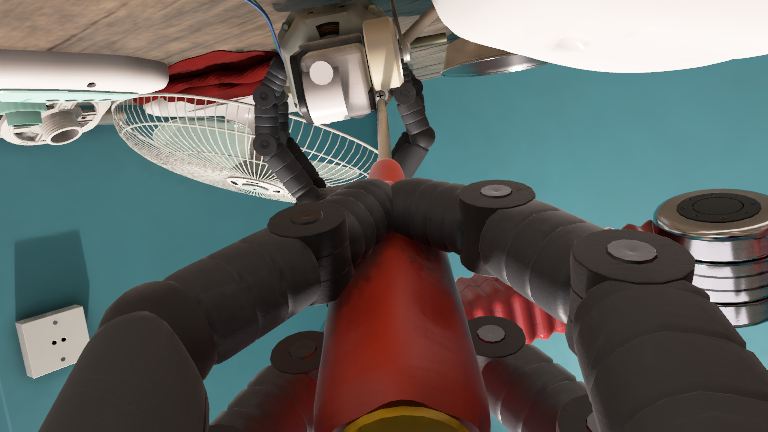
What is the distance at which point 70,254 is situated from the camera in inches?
30.61

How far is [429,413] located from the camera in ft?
0.242

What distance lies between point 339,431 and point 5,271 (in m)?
0.824

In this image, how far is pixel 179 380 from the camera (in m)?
0.066

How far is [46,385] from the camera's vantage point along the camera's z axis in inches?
29.51

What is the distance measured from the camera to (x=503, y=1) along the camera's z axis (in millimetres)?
143

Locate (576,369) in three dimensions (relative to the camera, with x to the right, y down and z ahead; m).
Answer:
(0.441, 0.352, 1.168)

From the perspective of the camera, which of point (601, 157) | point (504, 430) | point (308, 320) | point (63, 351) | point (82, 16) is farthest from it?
point (504, 430)

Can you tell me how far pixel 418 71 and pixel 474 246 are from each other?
2.623 ft

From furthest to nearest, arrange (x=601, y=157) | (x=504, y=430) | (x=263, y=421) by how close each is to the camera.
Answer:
(x=504, y=430)
(x=601, y=157)
(x=263, y=421)

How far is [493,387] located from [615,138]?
1.039 m

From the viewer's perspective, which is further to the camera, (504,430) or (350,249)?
(504,430)

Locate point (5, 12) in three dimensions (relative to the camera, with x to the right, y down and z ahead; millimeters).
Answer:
(-254, -137, 342)

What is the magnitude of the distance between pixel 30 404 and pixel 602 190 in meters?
1.070

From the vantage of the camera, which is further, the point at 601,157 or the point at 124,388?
the point at 601,157

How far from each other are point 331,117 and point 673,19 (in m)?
0.209

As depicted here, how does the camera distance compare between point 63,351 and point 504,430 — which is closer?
point 63,351

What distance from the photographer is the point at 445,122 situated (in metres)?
1.257

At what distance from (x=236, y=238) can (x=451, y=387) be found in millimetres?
988

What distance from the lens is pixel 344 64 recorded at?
0.307 meters

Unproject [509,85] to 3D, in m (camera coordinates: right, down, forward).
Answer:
(0.281, -0.293, 1.143)

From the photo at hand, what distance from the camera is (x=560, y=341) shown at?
117.9 cm

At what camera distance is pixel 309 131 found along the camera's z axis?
1.180m
